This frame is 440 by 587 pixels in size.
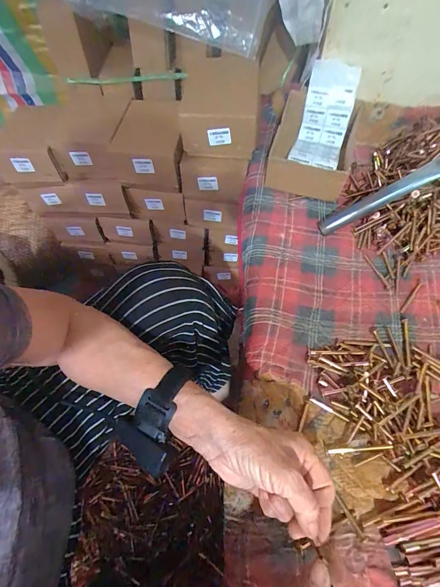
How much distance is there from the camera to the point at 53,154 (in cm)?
61.6

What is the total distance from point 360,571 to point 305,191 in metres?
0.517

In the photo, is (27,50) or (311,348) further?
(27,50)

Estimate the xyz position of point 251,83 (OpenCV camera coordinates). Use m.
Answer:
(0.068, -0.448, 0.659)

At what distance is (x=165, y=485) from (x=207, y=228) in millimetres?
562

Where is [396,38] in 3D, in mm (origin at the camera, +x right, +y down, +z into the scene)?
(310, -447, 541)

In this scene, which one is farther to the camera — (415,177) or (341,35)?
(341,35)

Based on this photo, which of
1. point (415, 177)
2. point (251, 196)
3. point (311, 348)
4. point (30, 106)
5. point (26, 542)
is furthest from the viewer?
point (30, 106)

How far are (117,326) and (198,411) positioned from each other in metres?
0.122

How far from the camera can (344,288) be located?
464 millimetres

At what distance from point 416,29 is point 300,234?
41.0 cm

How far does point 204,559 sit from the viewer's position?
1.782 feet

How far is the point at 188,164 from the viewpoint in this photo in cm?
59.8

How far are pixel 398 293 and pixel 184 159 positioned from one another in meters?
0.442

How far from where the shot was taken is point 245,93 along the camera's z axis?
2.256 feet

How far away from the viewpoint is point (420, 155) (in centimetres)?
54.0

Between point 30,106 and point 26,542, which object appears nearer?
point 26,542

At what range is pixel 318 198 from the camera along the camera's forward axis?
0.555m

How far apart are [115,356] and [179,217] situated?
0.475m

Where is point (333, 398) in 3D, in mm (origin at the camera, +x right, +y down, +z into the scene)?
(138, 128, 375)

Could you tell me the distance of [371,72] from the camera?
0.586m

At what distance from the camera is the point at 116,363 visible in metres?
0.301

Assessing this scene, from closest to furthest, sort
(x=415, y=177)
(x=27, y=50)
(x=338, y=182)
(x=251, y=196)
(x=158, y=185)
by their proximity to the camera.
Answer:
(x=415, y=177) → (x=338, y=182) → (x=251, y=196) → (x=158, y=185) → (x=27, y=50)
